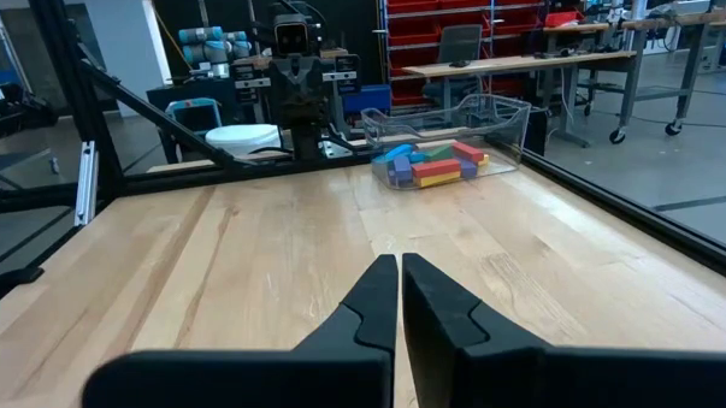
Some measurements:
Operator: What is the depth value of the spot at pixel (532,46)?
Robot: Roughly 3.67 m.
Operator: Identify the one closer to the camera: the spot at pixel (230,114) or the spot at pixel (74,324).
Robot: The spot at pixel (74,324).
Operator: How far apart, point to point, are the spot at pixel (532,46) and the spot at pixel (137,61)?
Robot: Roughly 4.20 m.
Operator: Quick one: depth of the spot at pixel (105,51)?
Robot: Roughly 4.32 m.
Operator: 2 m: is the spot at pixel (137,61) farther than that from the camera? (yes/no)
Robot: Yes.
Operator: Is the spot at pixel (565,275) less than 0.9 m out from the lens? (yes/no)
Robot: Yes.
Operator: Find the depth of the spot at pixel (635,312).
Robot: Roughly 0.33 m.
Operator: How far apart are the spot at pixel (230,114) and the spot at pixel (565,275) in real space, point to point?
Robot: Roughly 2.55 m.
